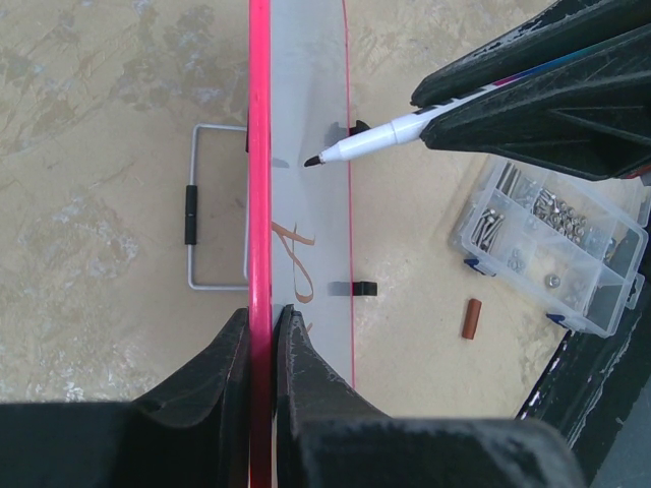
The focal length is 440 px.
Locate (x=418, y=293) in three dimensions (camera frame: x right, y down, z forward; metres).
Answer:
(0.094, 0.051, 0.458)

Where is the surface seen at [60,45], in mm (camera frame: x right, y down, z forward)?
(-236, -177, 369)

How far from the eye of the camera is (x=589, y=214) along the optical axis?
0.529m

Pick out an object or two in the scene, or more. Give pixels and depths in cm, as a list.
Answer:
- white marker (365,145): 16.8 cm

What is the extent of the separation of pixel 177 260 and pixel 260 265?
0.937 feet

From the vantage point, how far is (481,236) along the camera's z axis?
1.548 feet

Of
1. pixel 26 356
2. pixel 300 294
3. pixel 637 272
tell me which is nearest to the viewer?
pixel 300 294

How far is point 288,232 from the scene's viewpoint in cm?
15.8

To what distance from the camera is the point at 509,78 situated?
15.3 centimetres

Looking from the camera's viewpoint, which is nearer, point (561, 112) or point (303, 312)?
point (561, 112)

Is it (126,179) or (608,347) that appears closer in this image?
(126,179)

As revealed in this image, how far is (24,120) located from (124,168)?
9.1cm

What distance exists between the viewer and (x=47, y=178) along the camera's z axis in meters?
0.356

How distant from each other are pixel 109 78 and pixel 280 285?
343 mm

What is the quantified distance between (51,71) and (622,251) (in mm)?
614

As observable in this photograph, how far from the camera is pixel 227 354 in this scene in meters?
0.101

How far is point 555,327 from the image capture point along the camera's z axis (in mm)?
507

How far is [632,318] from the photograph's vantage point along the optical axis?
533 mm
